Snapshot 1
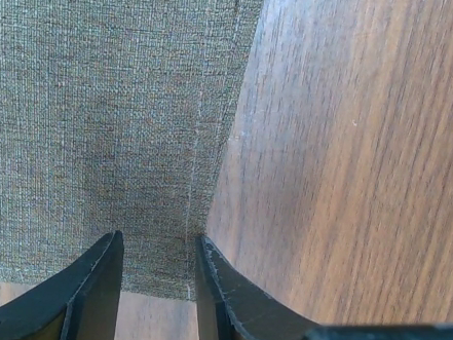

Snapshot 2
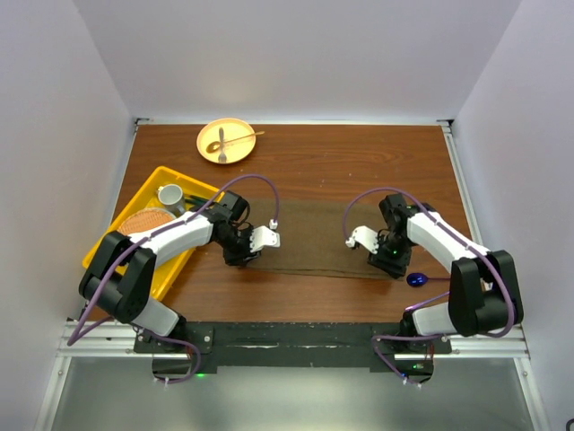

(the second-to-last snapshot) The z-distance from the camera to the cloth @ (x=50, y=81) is 0.137 m.
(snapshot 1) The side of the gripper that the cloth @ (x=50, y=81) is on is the left.
